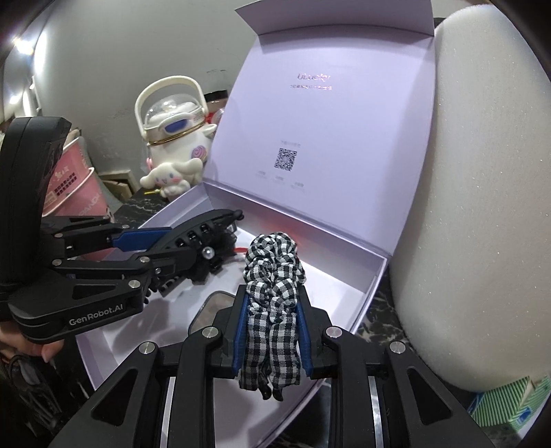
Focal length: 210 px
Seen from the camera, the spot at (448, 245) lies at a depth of 103 millimetres.
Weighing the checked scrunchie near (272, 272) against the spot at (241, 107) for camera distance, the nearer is the checked scrunchie near (272, 272).
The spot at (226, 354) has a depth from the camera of 69 millimetres.
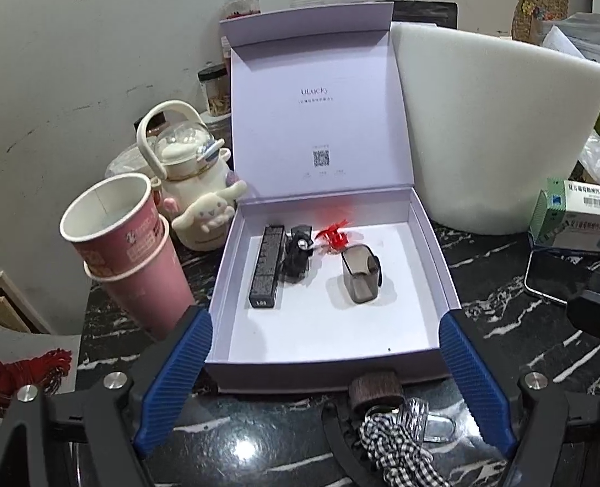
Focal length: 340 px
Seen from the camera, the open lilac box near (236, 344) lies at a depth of 333 millimetres.
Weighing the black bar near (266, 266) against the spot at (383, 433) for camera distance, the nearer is the spot at (383, 433).
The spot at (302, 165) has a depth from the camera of 408 millimetres.
